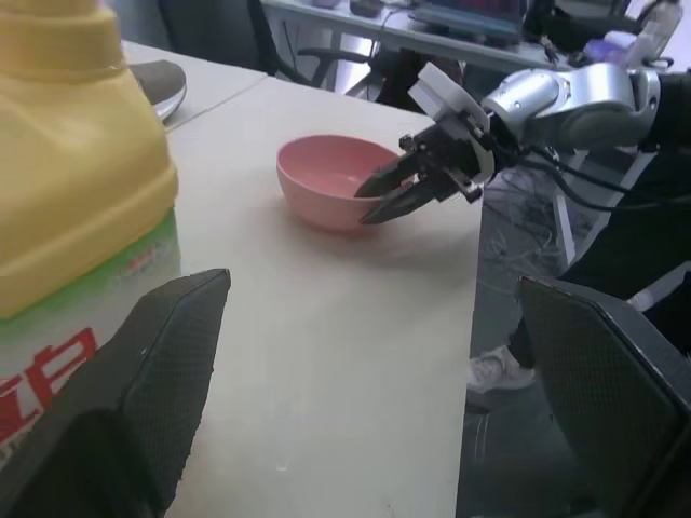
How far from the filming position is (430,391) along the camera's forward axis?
26.7 centimetres

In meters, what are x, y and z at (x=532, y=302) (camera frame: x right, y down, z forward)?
(0.041, 0.009, 0.093)

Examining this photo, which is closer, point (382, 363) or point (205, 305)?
point (205, 305)

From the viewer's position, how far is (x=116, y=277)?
119 mm

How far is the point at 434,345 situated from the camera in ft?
0.983

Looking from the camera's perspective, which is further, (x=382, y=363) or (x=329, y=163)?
(x=329, y=163)

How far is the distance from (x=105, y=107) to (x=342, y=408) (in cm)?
19.7

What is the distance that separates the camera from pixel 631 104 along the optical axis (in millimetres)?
330

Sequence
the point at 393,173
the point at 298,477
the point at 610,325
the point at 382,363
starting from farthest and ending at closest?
the point at 393,173 > the point at 382,363 > the point at 298,477 > the point at 610,325

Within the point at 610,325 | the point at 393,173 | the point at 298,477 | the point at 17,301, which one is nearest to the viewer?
the point at 610,325

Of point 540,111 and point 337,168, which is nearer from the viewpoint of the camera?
point 540,111

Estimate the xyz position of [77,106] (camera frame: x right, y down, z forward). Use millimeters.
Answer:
(-67, -39, 105)

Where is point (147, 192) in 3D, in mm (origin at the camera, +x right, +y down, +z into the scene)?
(-55, -19, 118)

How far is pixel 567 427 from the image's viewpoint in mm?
79

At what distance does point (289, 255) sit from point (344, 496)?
0.644 ft

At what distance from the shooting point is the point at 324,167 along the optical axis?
44.5 centimetres

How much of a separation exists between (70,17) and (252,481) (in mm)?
201

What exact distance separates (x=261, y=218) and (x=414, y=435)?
23.7 centimetres

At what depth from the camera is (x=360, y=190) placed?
38.7 cm

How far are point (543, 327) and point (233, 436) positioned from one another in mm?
188

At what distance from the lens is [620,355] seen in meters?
0.066

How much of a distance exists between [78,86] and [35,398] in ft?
0.261

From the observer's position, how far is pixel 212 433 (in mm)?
226
